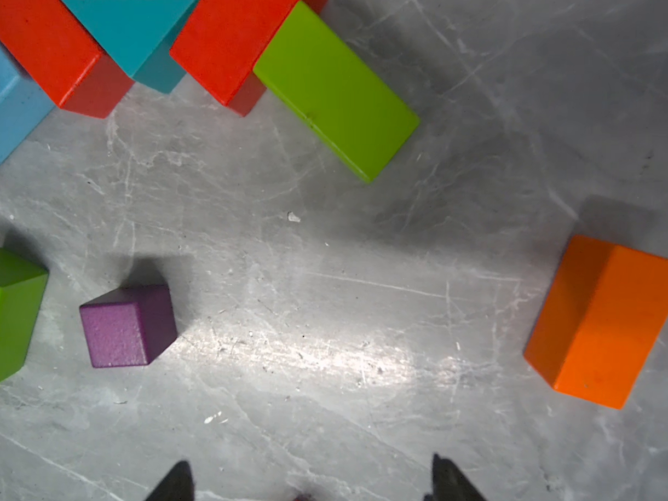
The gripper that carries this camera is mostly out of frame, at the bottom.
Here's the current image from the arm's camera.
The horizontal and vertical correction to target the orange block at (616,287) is 12.3 centimetres to the right and 2.0 centimetres up.
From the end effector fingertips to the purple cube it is 11.1 centimetres.
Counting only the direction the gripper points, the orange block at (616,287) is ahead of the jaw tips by 6.3 centimetres.
